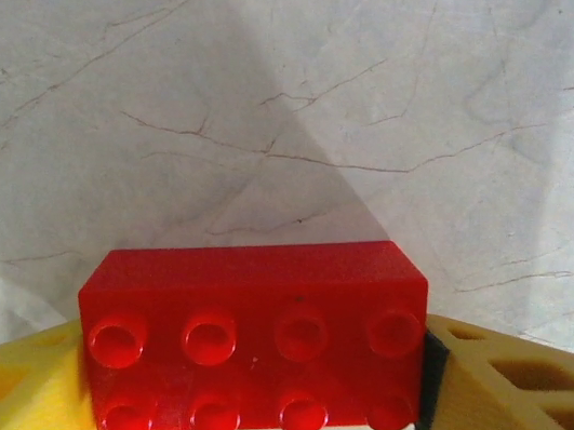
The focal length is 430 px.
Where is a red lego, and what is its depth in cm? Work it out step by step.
Pixel: (211, 343)
Opposite edges: (87, 346), (423, 335)
Apparent span = √((423 - 87)² + (346 - 335)²) = 336 px
True span ≈ 5.9 cm
Depth = focal length × true span / apparent span = 430 × 5.9 / 336 = 7.6 cm
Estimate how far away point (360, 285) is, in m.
0.075
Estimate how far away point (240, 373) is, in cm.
7.7
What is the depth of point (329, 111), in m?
0.088
